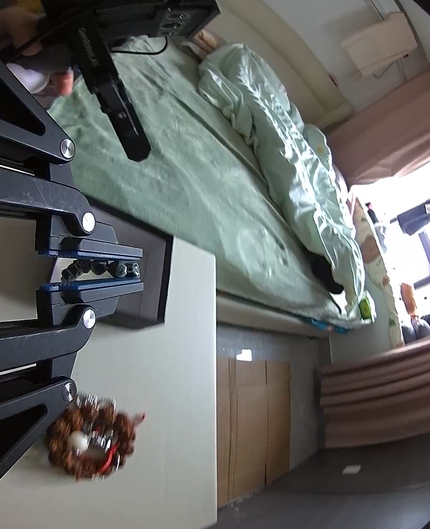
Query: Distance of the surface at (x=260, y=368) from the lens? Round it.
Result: 1.05 meters
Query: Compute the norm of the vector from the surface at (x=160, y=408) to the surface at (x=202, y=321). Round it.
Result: 0.13 meters
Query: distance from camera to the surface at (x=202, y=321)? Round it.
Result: 0.33 meters
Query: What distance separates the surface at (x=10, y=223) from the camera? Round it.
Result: 0.18 meters
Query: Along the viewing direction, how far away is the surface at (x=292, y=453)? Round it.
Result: 0.98 meters
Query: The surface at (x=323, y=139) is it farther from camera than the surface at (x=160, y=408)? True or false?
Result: True
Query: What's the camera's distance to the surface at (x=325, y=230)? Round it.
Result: 0.74 meters
